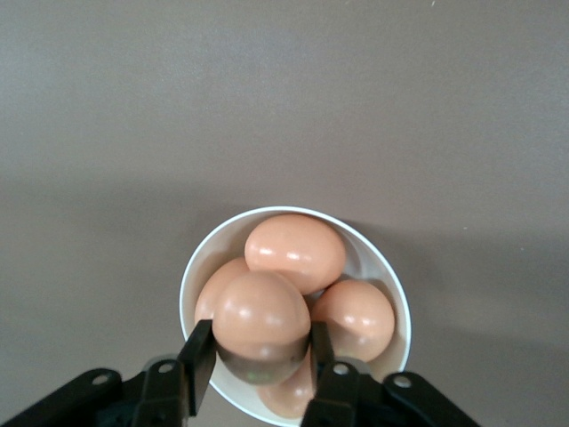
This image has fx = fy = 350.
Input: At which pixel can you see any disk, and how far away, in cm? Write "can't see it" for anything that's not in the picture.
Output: can't see it
Input: What's the camera's distance to the topmost egg at [261, 314], in cm? Roughly is fine. Number only. Write "can't see it" for anything that's not in the picture.
Output: 14
Input: what is distance of the bowl at [293, 213] to the camera
Answer in cm. Roughly is fine. Number only. Write "can't see it" for anything that's not in the picture.
Output: 18
